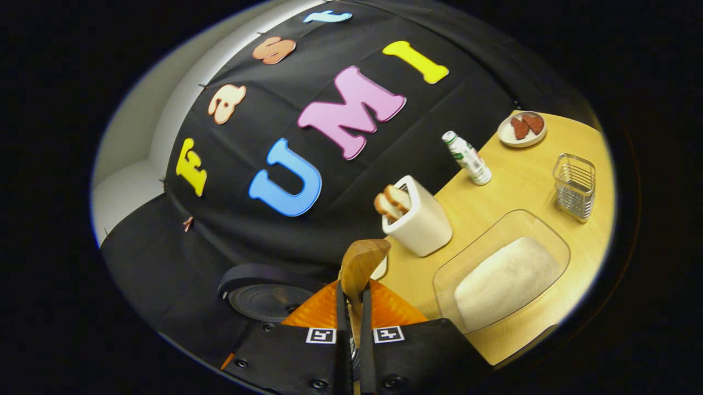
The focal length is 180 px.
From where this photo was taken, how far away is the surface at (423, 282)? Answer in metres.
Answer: Estimated at 0.407 metres.
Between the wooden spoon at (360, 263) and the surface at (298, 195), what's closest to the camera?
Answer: The wooden spoon at (360, 263) sits closer.
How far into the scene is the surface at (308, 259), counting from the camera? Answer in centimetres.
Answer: It's about 80.3 centimetres away.
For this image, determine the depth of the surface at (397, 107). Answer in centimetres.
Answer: About 59.4 centimetres.
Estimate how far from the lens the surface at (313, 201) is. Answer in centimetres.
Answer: Its depth is about 74.5 centimetres.
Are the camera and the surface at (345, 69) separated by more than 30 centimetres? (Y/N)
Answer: Y.
